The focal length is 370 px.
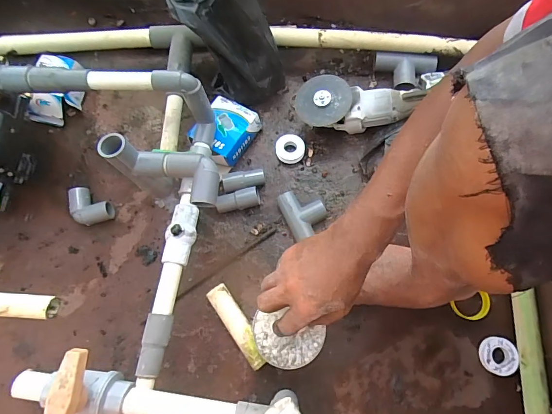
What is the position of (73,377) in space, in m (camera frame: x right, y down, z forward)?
(-0.194, 0.163, 0.391)

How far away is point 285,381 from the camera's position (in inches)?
23.15

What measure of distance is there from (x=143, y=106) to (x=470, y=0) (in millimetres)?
647

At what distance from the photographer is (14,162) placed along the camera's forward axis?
724 millimetres

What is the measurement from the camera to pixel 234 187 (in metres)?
0.650

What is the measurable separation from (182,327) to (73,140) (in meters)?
0.410

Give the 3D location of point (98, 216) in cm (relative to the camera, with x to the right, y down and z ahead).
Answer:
(-29.8, 1.3, 65.7)

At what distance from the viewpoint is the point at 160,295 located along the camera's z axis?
0.534 metres

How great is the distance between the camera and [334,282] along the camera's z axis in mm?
408

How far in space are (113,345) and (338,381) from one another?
35.8 centimetres

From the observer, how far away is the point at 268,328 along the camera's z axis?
1.736 feet

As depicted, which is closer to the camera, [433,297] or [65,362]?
[65,362]

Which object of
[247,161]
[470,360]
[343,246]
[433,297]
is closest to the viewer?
[343,246]

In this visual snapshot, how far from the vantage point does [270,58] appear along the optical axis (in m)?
0.624

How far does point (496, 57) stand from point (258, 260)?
0.520 metres

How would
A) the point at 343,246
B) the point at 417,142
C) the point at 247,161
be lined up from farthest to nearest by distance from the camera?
the point at 247,161
the point at 343,246
the point at 417,142

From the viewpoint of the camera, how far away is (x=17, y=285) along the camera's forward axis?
669 mm

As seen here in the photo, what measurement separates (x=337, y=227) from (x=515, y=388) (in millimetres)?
392

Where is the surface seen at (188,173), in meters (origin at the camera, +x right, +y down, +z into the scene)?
(-0.109, -0.044, 0.480)

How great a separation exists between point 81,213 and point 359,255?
49.1cm

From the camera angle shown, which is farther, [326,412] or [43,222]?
[43,222]

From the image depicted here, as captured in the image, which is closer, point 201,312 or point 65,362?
point 65,362

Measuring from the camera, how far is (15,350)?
0.635m
